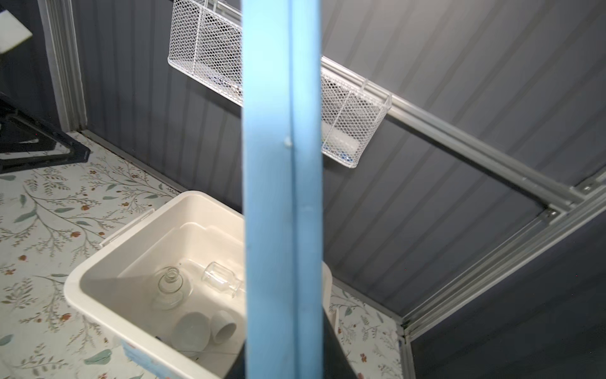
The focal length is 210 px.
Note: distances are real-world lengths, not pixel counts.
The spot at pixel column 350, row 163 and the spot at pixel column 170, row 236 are 357 millimetres apart.
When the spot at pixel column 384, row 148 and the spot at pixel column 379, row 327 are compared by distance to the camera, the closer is the spot at pixel column 384, row 148.
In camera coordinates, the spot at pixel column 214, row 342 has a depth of 396 millimetres.
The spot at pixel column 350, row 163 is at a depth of 362 millimetres.
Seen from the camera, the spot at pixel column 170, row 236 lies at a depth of 406 millimetres.
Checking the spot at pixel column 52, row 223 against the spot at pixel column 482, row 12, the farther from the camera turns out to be the spot at pixel column 52, row 223.
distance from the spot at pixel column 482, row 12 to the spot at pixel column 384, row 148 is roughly 238 millimetres
